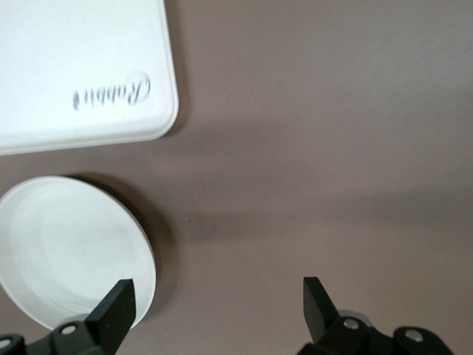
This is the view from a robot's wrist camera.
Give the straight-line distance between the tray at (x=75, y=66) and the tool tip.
258 millimeters.
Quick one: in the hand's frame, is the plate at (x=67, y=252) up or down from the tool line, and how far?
Down 50 millimeters.
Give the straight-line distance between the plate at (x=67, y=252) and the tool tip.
267 millimeters.
